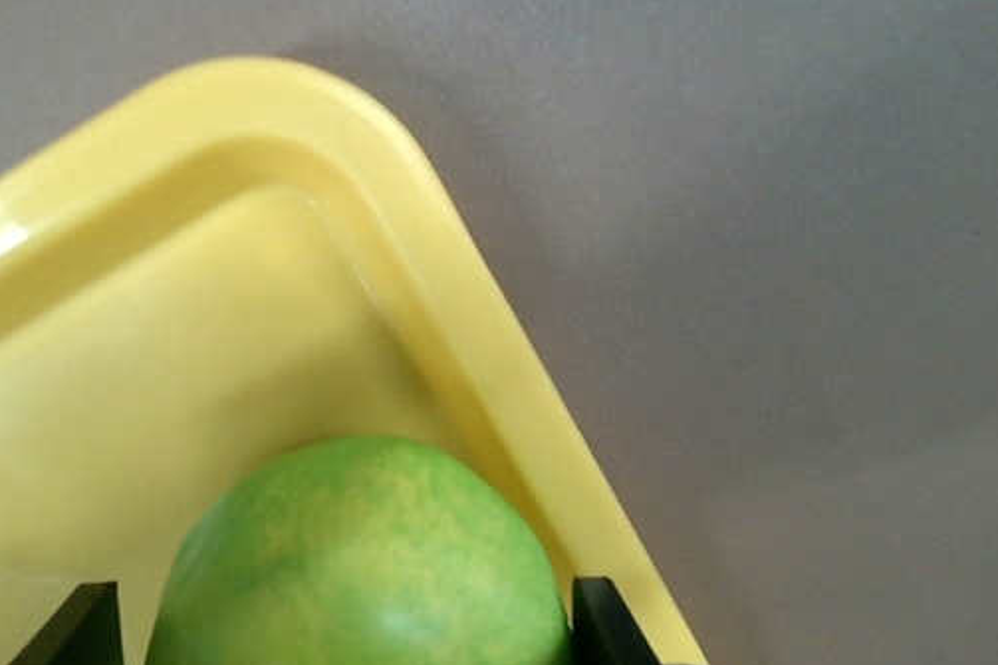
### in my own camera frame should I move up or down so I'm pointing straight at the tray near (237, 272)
up

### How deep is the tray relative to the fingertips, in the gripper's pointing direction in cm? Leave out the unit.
1.3

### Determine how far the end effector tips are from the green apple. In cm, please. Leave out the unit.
5.1

